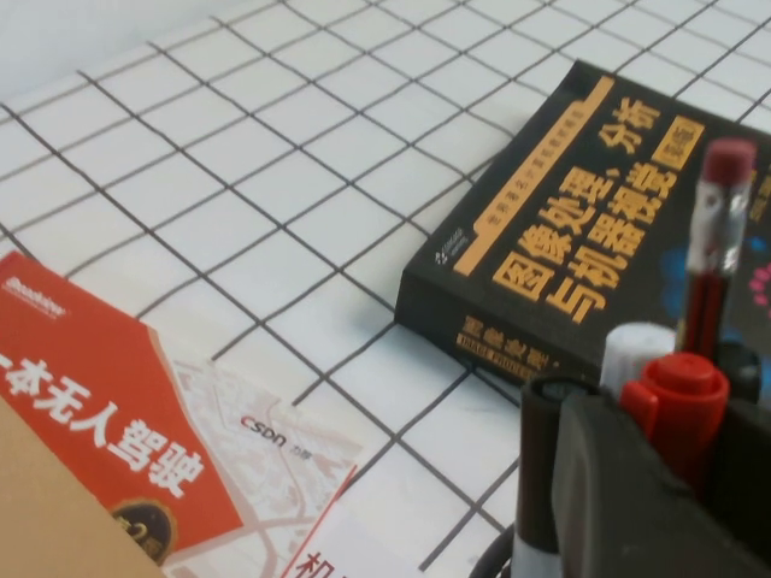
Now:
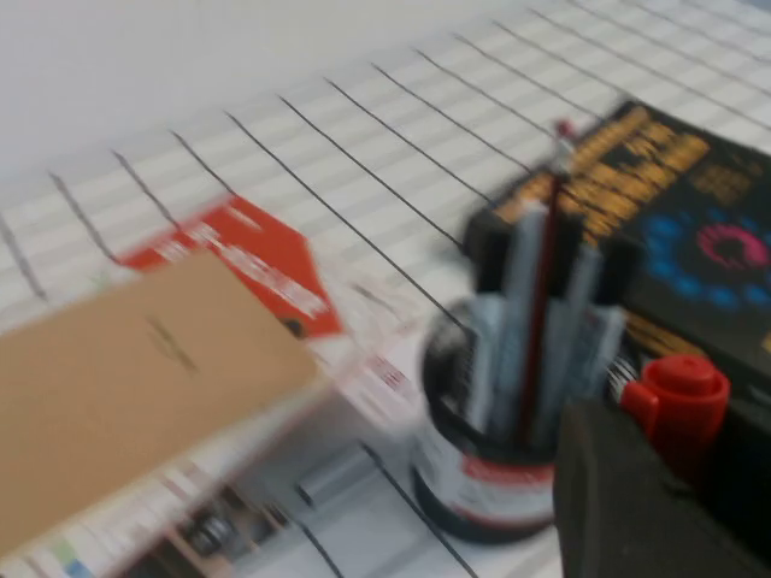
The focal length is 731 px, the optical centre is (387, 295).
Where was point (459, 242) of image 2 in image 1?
[394, 307]
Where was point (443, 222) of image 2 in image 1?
[369, 275]
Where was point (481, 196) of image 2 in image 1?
[414, 228]
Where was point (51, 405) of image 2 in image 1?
out of view
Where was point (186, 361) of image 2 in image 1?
out of view
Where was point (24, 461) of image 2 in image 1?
out of view
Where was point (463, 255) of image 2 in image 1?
[402, 327]
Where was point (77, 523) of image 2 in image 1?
out of view
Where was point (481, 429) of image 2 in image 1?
out of view
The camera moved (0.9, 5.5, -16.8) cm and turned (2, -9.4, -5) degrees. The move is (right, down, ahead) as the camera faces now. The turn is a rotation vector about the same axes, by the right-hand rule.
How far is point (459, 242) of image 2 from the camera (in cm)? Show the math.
Match in image 1: (394, 307)
Lens distortion: small
Corrected for the turn = (394, 307) rotated by (-2, 9.4, 5) degrees = (513, 339)
Shift in y = 339 - 242 = 97 px
Pixels from centre = 339 - 295 = 44 px
Depth = (focal length × move down - pixels from centre × move ahead) / shift = (731 × 5.5 - 44 × (-16.8)) / 97 = (4020.5 - (-739.2)) / 97 = 4759.7 / 97 = 49.1 cm
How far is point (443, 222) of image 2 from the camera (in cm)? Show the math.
Match in image 1: (369, 275)
Lens distortion: small
Corrected for the turn = (369, 275) rotated by (-2, 9.4, 5) degrees = (490, 304)
Shift in y = 304 - 222 = 82 px
Pixels from centre = 304 - 295 = 9 px
Depth = (focal length × move down - pixels from centre × move ahead) / shift = (731 × 5.5 - 9 × (-16.8)) / 82 = (4020.5 - (-151.2)) / 82 = 4171.7 / 82 = 50.9 cm
